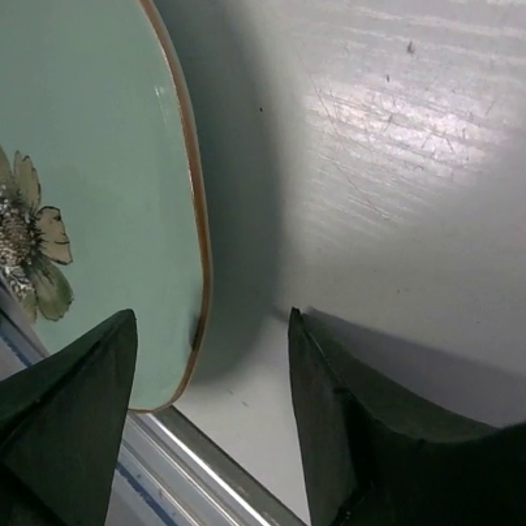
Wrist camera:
1. Which one's closer to the fingers, the mint-green plate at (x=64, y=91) or the flower motif?
the mint-green plate
